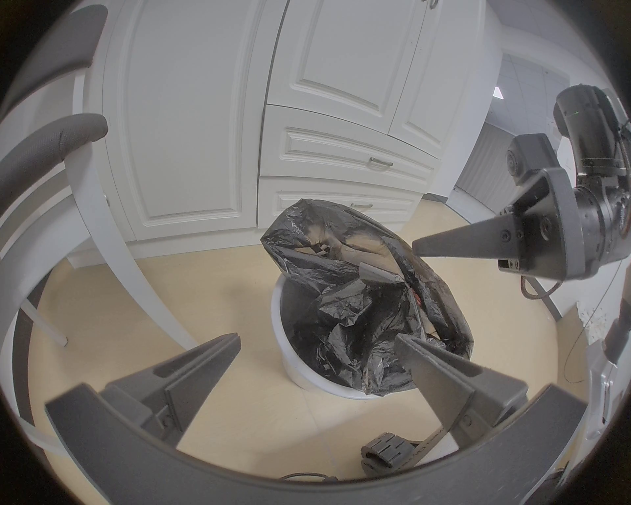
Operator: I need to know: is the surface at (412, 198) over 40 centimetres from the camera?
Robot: Yes
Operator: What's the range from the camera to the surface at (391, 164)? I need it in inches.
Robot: Roughly 21.3 inches from the viewpoint.
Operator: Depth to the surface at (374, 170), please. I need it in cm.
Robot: About 54.7 centimetres from the camera.
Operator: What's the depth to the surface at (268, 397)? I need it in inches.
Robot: That's 11.0 inches.
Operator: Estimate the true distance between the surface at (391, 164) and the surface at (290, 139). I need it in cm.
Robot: Roughly 37.4 centimetres.
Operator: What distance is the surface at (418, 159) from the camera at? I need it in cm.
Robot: 57.6 centimetres from the camera.
